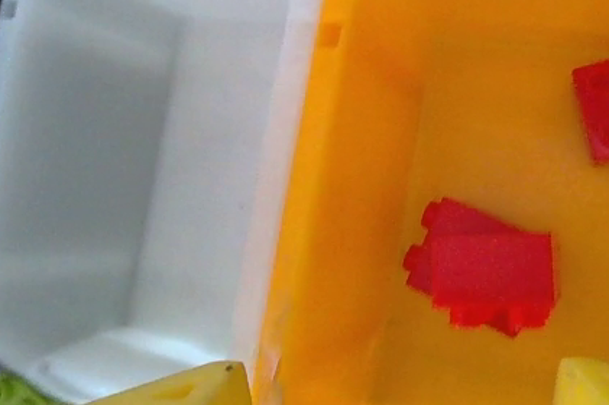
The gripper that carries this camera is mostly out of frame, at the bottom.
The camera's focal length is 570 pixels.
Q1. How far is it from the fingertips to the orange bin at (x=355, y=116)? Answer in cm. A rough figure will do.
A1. 9 cm

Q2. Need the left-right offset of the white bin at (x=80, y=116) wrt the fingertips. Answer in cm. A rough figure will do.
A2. left by 12 cm

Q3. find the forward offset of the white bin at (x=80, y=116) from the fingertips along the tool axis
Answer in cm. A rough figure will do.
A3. 13 cm

